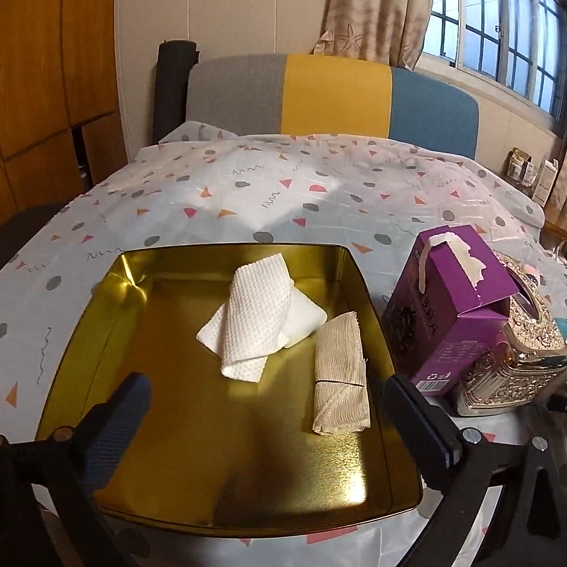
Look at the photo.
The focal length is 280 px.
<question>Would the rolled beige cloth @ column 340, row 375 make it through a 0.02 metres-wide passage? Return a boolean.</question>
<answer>false</answer>
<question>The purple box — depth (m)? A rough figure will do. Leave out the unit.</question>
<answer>0.17</answer>
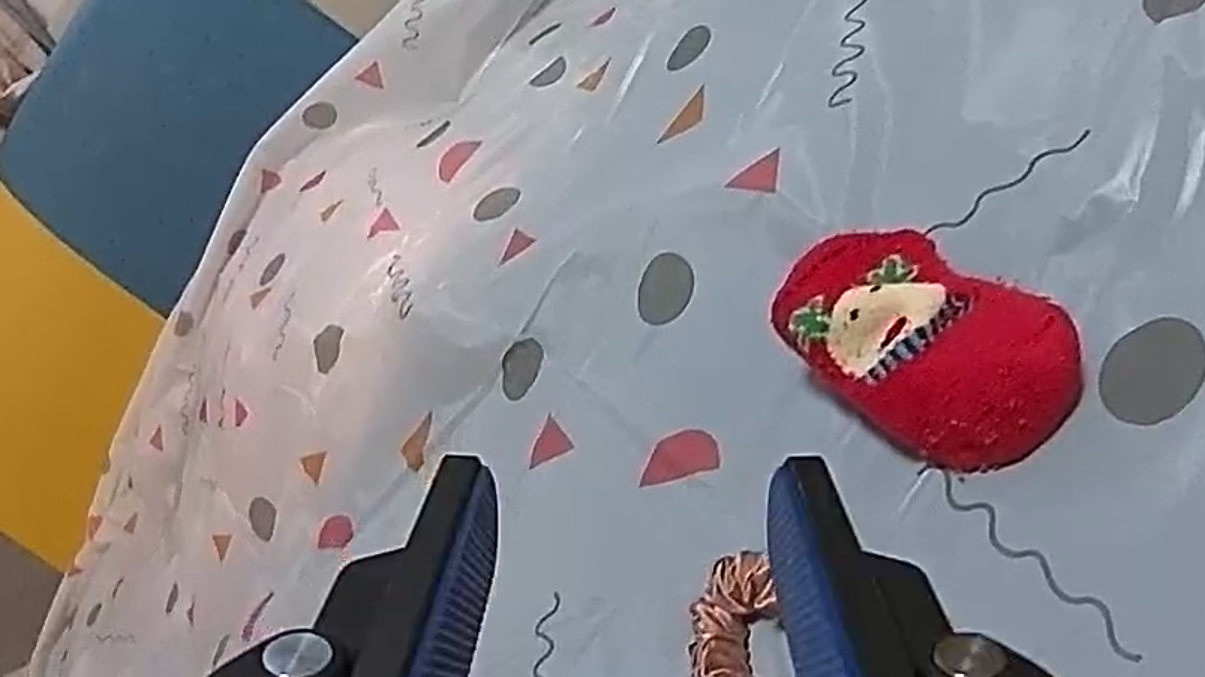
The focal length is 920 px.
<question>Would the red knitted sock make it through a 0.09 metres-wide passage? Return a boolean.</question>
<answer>true</answer>
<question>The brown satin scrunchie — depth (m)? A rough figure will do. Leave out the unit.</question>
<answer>0.24</answer>
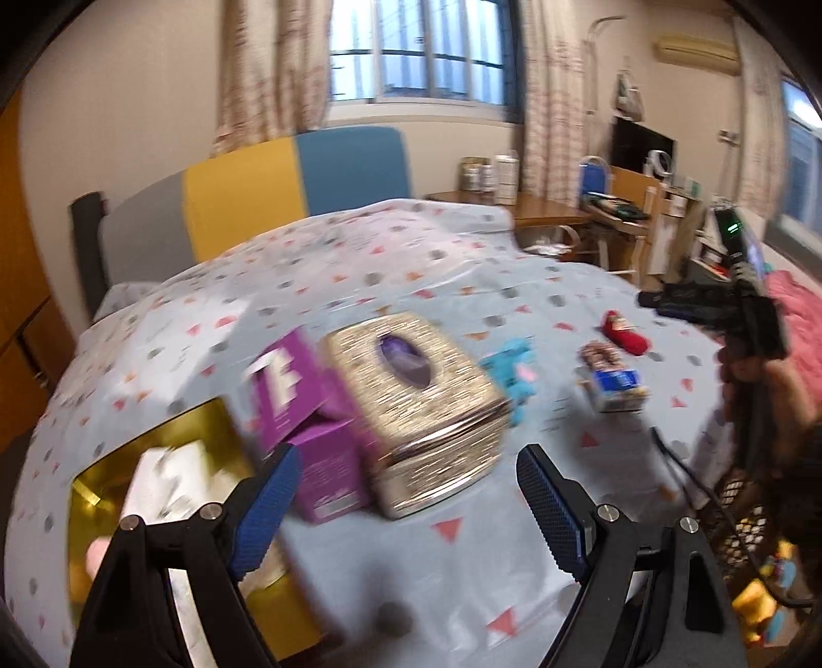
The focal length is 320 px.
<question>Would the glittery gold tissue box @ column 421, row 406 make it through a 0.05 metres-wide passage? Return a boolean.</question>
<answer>false</answer>
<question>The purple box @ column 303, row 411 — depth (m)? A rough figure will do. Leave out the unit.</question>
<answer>0.19</answer>
